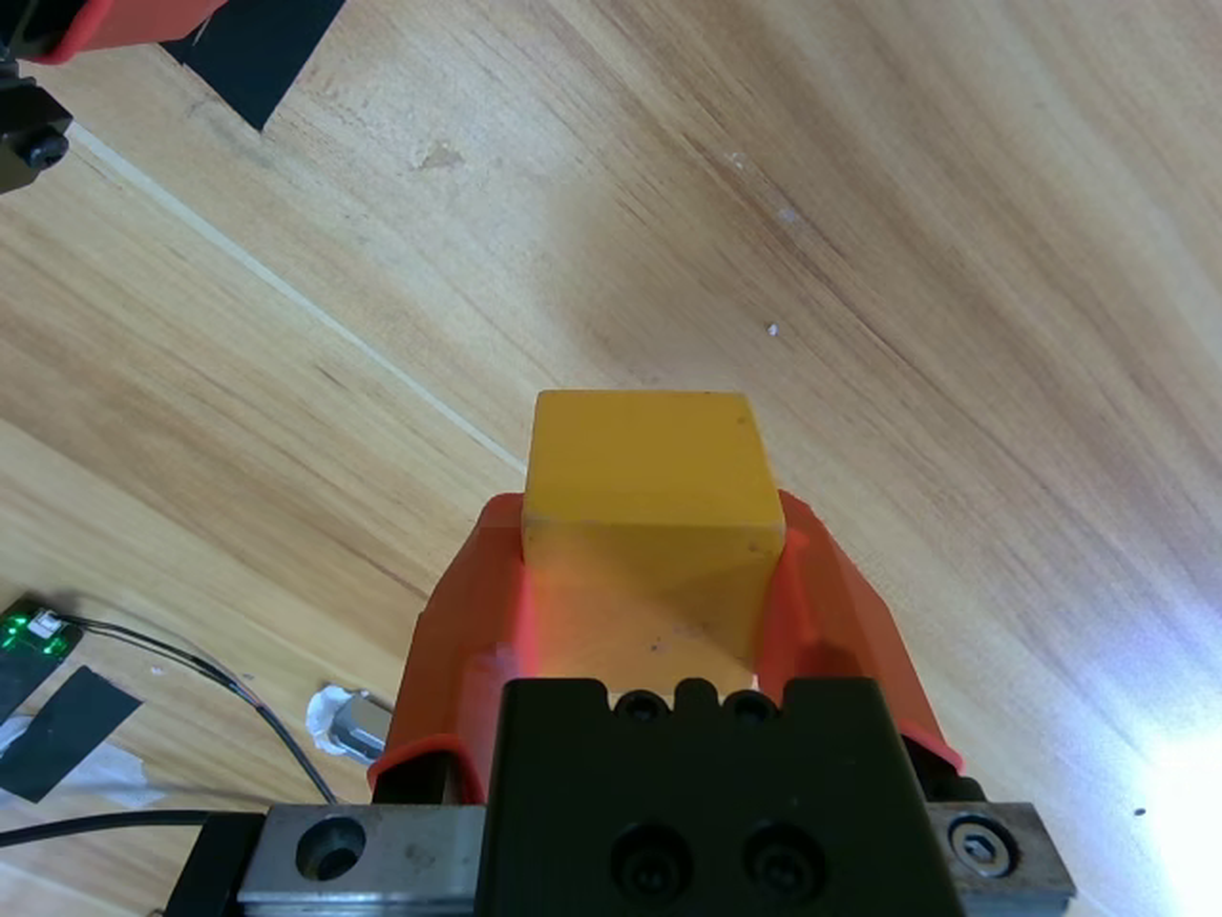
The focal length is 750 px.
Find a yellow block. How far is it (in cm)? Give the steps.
Position in the image: (652, 516)
Opposite edges: (524, 542), (781, 542)
Size in pixels = 781 - 524 = 257 px
Actual size ≈ 4.1 cm
Depth = focal length · actual size / size in pixels = 750 · 4.1 / 257 = 12.0 cm
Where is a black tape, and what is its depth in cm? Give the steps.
Position in the image: (86, 707)
Opposite edges: (38, 713), (83, 757)
Size in pixels = √((83 - 38)² + (757 - 713)²) = 63 px
Actual size ≈ 2.5 cm
Depth = focal length · actual size / size in pixels = 750 · 2.5 / 63 = 29.8 cm
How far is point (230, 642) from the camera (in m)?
0.26
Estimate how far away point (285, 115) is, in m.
0.17
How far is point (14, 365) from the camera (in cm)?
20.6
